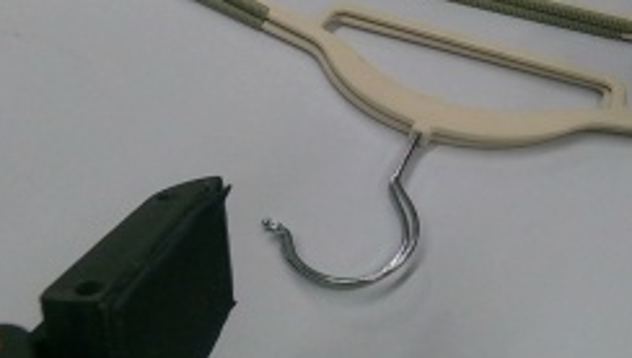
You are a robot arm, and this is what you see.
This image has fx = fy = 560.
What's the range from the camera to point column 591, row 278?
7.3 inches.
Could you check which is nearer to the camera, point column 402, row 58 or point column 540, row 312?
Point column 540, row 312.
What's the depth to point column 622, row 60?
10.5 inches.
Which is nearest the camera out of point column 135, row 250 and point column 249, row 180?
Point column 135, row 250.
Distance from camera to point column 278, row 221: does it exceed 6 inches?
Yep.
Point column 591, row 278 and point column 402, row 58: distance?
5.5 inches.
